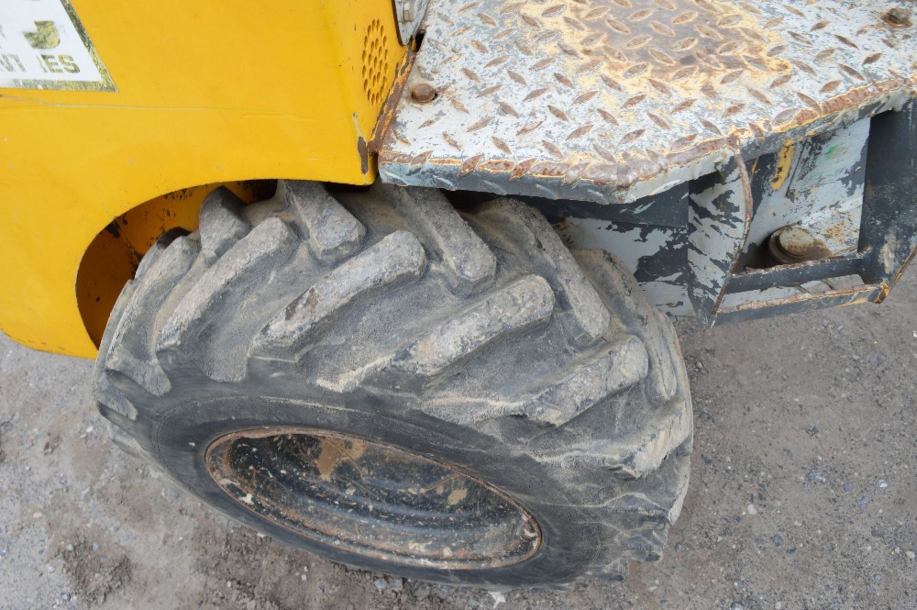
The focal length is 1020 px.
1. Tell which is farther away: the pin with rust at <795, 246> or the wheel rim.
The wheel rim
2. Work out whether the spot at pixel <835, 480> or the off-road tyre at <411, 373> is the more distant one.
The spot at pixel <835, 480>
3. The grey metal panel at <715, 236>: less than 2000 mm from camera?
Yes
4. Find the depth of the spot at pixel <484, 308>. I need it in mm. A rough figure will do.
About 1070 mm
5. What's the range from the camera to the spot at pixel <222, 291>? I need it in mm. A rough figure will do.
About 1122 mm
6. The off-road tyre at <411, 373> is how far from the grey metal panel at <715, 236>? I need it in mm. A rough figure will do.
About 363 mm
7. For this image, determine the depth of the spot at pixel <182, 326>. I need it in mm. A rough figure will do.
About 1129 mm
8. Now find how far the pin with rust at <795, 246> is from the spot at pixel <222, 291>. I need it in mm. A rough figure will do.
About 669 mm
